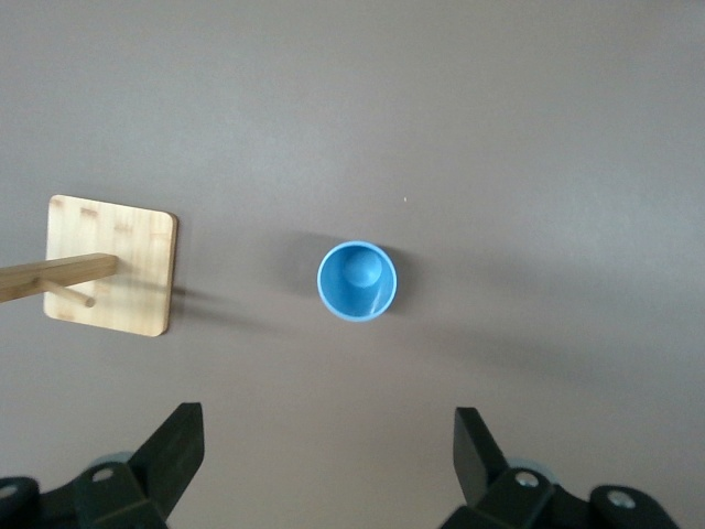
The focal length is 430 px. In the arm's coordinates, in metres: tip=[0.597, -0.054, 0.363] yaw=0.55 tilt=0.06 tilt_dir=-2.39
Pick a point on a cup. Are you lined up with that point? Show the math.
Cup: pixel (356, 281)
Where the gripper would land: (364, 293)
Error right in the image ≈ -0.010 m
Error up in the image ≈ 0.010 m
Image right, in the arm's axes = (cos(yaw), sin(yaw)) = (cos(0.55), sin(0.55)) = (0.853, 0.523)
Image up, in the arm's axes = (-sin(yaw), cos(yaw)) = (-0.523, 0.853)
Move = error right × image right + error up × image up = -0.010 × (0.853, 0.523) + 0.010 × (-0.523, 0.853) = (-0.014, 0.003) m
Goal = tip + move = (0.597, -0.054) + (-0.014, 0.003) = (0.583, -0.051) m
Distance to move = √((-0.014)² + 0.003²) = 0.014 m
Lined up (within 0.02 m)? 0.014 < 0.02, so yes
